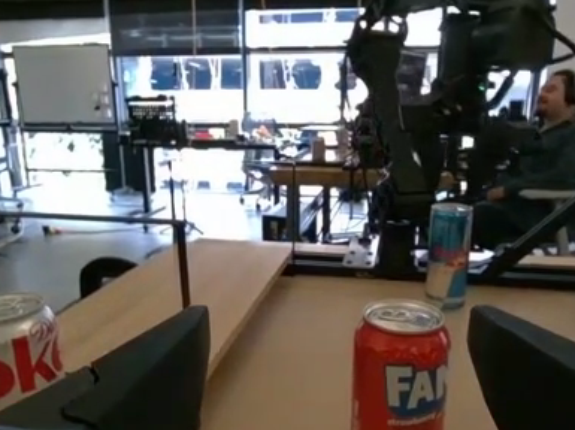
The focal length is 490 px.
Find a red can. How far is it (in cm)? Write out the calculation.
Pixel: (399, 393)
Opposite edges: (353, 392), (447, 395)
Size in the image = √((447 - 353)² + (395 - 392)²) = 94 px
Actual size ≈ 6.3 cm
Distance = focal length · actual size / size in the image = 490 · 6.3 / 94 = 32.8 cm
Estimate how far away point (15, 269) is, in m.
3.371
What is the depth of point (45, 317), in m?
0.345
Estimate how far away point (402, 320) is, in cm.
32.2
